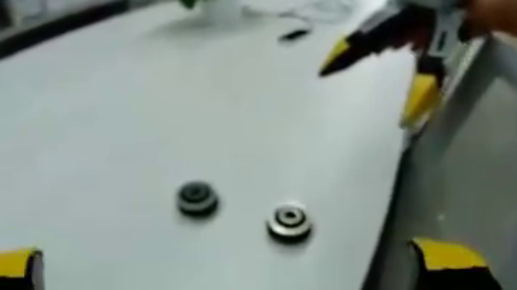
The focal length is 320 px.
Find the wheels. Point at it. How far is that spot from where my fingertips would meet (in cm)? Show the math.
Where the fingertips would meet: pixel (229, 251), depth ≈ 11.6 cm
Wheels: pixel (198, 201), depth ≈ 31.2 cm
Forward = object depth - fingertip depth = 31.2 - 11.6 = 19.6 cm
Right of the fingertips ≈ -2.6 cm
Down from the fingertips ≈ 4.2 cm
Total distance = √(forward² + right² + down²) = √(19.6² + (-2.6)² + 4.2²) = 20.2 cm
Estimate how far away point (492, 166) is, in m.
0.196
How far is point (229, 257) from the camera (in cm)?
26.7
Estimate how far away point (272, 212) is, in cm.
29.0
